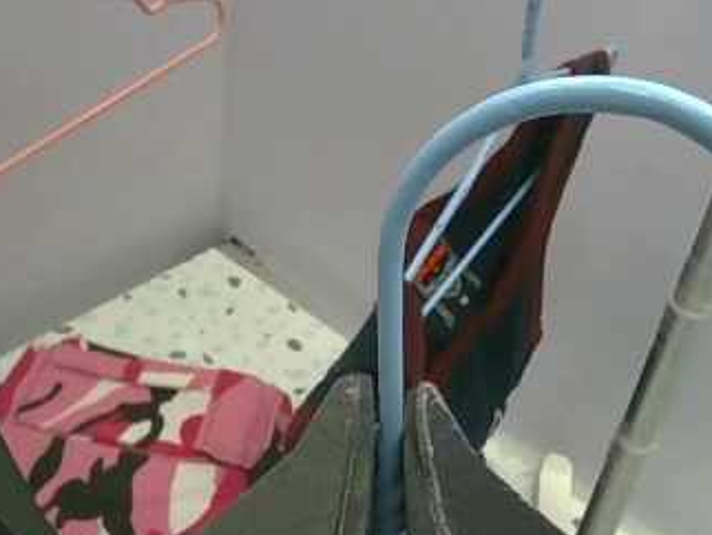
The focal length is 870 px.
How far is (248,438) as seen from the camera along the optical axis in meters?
0.744

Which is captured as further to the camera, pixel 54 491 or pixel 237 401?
pixel 237 401

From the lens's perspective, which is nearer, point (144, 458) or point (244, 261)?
point (144, 458)

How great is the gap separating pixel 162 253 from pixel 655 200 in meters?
0.553

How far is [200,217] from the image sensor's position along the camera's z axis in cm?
102.5

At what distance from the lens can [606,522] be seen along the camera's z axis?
54.3cm

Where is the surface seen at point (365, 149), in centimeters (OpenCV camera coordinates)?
(1.0, -11.3, 84.0)

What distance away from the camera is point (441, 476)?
0.097 meters

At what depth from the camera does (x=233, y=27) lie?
0.901 metres

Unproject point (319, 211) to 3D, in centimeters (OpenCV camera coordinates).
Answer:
(-3.8, -5.9, 92.2)

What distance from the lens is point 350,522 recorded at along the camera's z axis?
84mm

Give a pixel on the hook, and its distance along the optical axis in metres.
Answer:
[604,96], 0.101 metres

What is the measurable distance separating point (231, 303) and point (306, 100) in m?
0.231

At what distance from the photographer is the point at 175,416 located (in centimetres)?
76.3

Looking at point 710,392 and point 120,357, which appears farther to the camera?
point 120,357

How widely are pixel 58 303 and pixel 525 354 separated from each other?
1.655 ft

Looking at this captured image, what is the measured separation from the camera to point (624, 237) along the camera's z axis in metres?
0.685

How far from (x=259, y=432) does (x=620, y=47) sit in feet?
1.402
